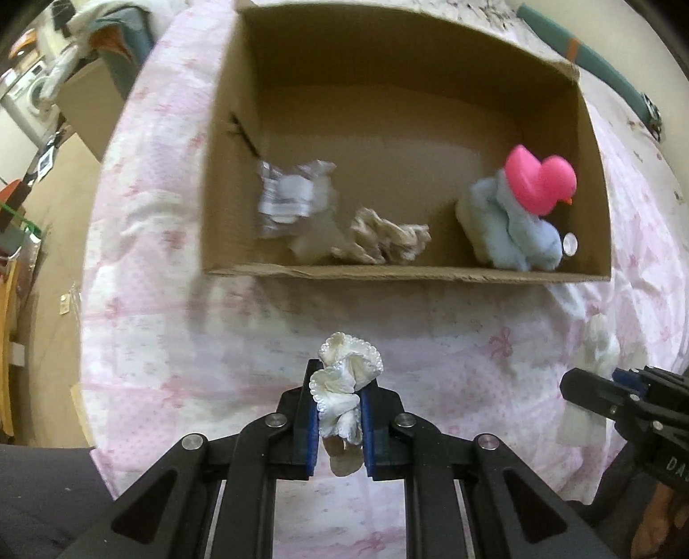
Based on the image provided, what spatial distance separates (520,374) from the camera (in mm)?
186

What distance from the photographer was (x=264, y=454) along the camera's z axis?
2.39 inches

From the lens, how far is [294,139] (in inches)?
8.36

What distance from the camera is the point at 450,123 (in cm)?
22.3

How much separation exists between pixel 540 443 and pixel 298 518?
0.200 metres

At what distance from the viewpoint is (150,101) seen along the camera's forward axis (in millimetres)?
246

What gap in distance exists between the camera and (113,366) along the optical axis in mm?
157

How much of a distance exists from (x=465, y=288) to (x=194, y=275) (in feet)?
0.685

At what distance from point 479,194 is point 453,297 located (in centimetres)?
8.6

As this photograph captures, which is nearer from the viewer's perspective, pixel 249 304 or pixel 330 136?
pixel 249 304

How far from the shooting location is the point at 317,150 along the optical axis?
0.214 m

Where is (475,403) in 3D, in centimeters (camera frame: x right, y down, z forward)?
(10.1, 9.3, 17.7)

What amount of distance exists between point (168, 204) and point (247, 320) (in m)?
0.140

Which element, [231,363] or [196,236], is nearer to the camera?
[231,363]

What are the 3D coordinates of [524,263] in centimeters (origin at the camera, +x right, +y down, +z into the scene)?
(13.8, -1.4, 17.9)

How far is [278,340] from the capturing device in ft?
0.587

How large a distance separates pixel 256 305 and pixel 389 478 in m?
0.148

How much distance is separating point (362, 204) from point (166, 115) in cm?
27.2

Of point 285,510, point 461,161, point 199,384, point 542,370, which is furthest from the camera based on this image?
point 461,161

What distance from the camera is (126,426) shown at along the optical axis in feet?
0.440

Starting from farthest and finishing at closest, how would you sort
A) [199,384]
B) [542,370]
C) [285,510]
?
[542,370] → [199,384] → [285,510]

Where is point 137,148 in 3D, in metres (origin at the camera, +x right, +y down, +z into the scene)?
(-0.247, -0.163, 0.234)
